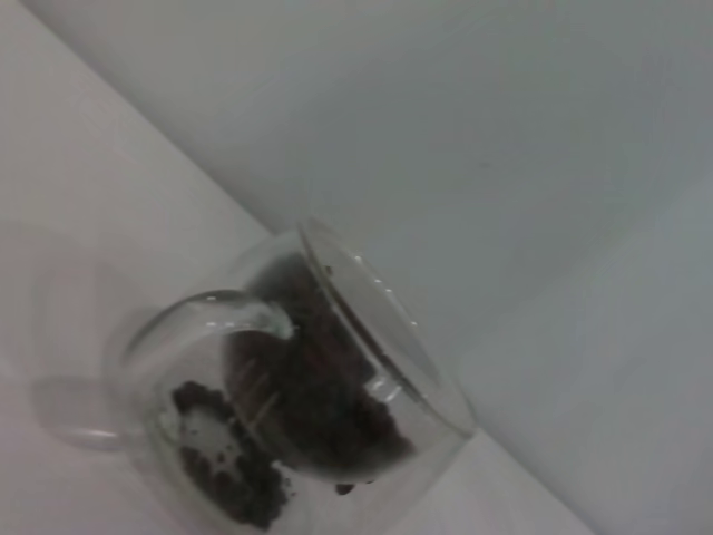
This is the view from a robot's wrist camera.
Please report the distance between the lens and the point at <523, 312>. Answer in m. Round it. Roughly 0.60 m.
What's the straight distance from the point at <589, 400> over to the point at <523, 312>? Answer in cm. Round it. Roughly 14 cm.
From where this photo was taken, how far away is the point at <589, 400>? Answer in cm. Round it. Roughly 67 cm.
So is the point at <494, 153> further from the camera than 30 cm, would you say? Yep.
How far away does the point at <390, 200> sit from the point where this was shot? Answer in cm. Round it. Roughly 51 cm.
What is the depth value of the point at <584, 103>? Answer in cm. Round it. Roughly 50 cm.
